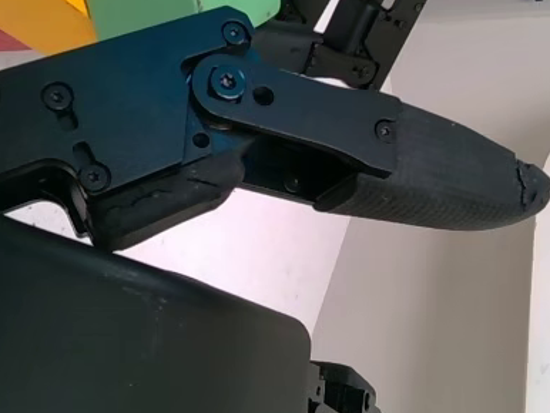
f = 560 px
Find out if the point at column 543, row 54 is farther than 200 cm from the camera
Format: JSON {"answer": false}
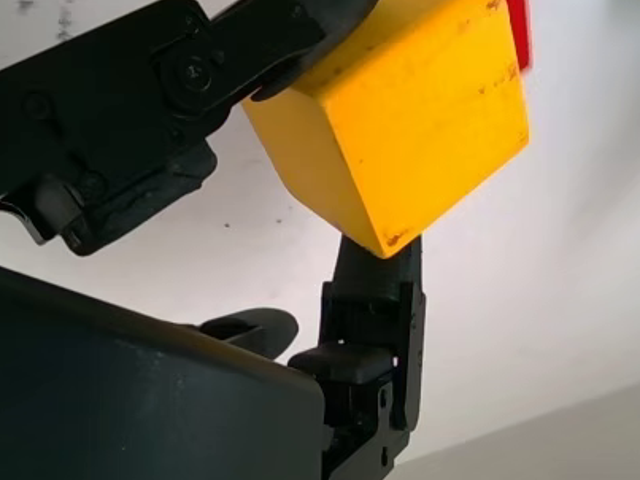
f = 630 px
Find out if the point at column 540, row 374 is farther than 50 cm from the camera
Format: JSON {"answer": true}
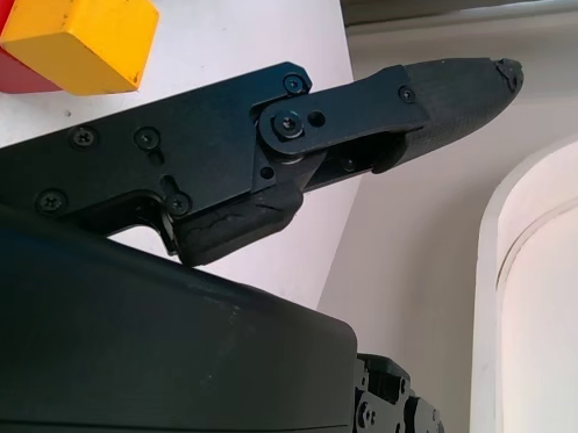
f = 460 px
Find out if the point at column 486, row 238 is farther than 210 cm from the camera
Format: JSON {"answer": false}
